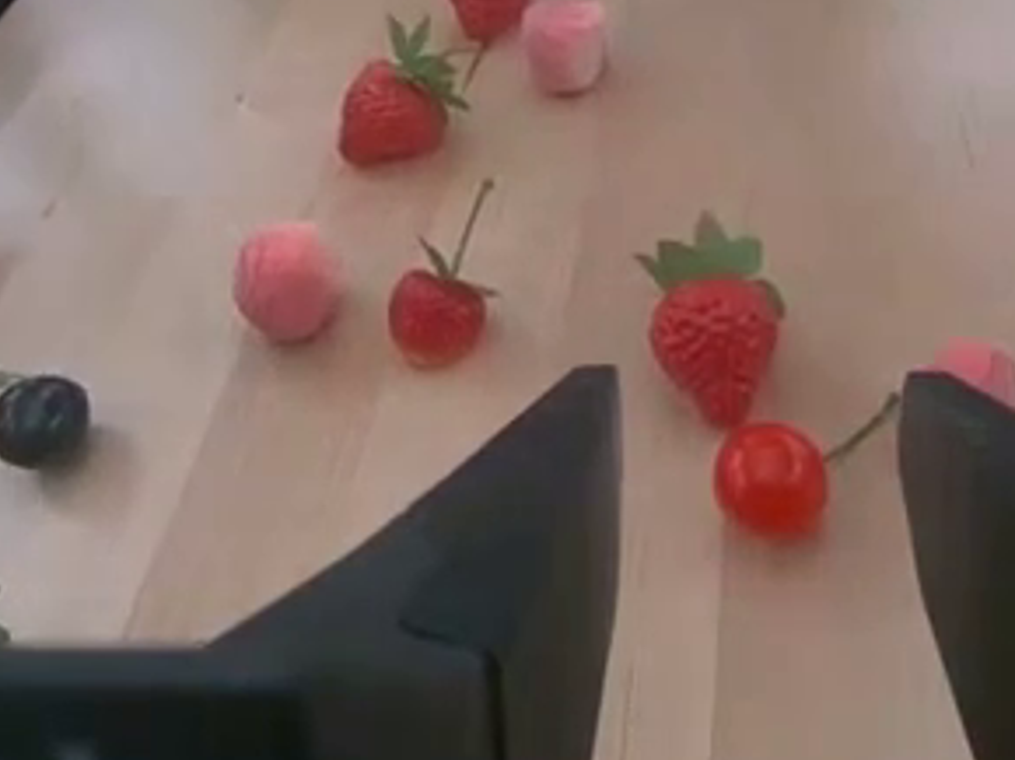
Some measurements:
For this image, determine the depth of the thin stem seen at (859, 439). No need to be exact. Spell it out. -> Twenty-seven centimetres
How wide should I open the fingers to get around the pink fruit seen at (285, 264)? No need to be exact. Spell it out. -> Three centimetres
Roughly how far is the strawberry seen at (712, 330) from the red cherry-like fruit seen at (432, 299) in the actual scene? No need to be exact. Spell it out. -> Eight centimetres
